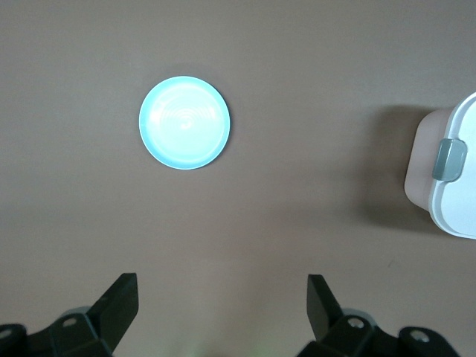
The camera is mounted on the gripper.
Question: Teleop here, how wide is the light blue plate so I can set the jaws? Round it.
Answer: ~18 cm

